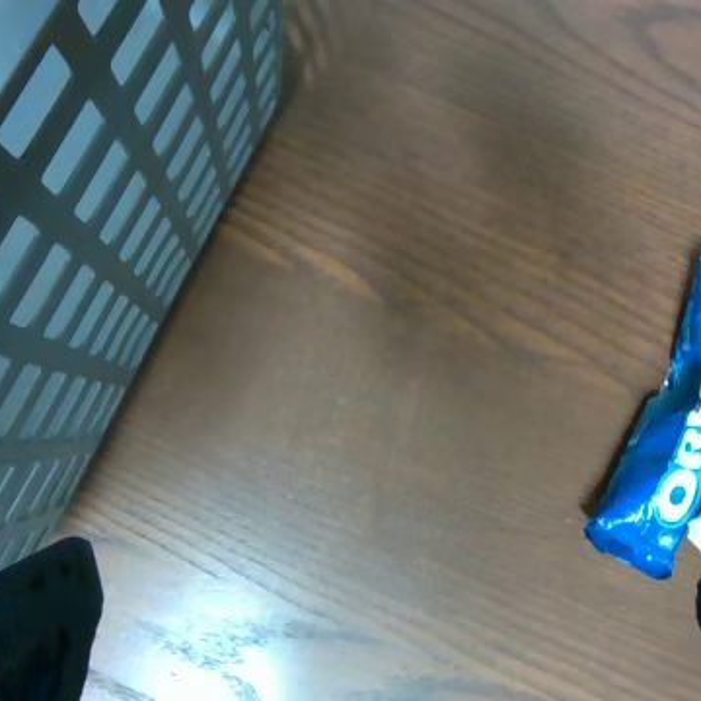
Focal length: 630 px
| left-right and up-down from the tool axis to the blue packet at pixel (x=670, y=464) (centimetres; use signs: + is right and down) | (15.0, 13.3) |
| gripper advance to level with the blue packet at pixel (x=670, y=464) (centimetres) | 21.0 |
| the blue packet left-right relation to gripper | right |
